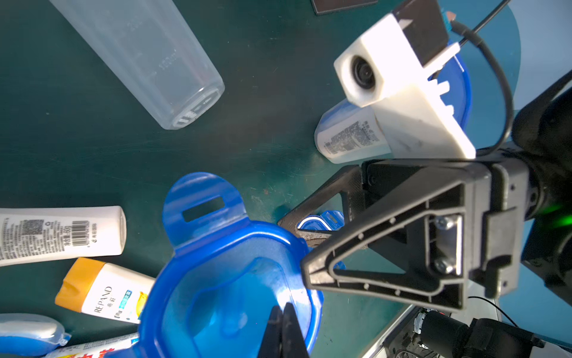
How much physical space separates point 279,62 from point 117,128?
194 millimetres

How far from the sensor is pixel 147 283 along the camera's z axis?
177 mm

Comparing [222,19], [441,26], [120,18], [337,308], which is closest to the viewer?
[441,26]

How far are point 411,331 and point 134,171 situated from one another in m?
0.486

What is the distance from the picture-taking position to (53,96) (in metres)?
0.168

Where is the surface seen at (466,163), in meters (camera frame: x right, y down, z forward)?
(0.083, -0.013, 0.090)

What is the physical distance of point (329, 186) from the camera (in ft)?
0.498

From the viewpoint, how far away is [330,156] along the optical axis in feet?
0.907

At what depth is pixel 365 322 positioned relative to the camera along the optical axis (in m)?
0.324

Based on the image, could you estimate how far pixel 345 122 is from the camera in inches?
8.76

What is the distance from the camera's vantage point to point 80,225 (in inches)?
6.09

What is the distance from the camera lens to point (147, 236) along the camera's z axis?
0.196 metres

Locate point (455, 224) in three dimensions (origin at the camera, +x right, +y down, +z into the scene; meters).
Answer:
(0.077, 0.012, 0.088)

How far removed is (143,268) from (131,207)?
56 mm

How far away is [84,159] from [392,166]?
0.248 metres

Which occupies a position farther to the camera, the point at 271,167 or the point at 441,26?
the point at 271,167

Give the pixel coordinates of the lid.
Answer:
[222, 294]

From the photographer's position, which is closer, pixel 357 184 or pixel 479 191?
pixel 479 191
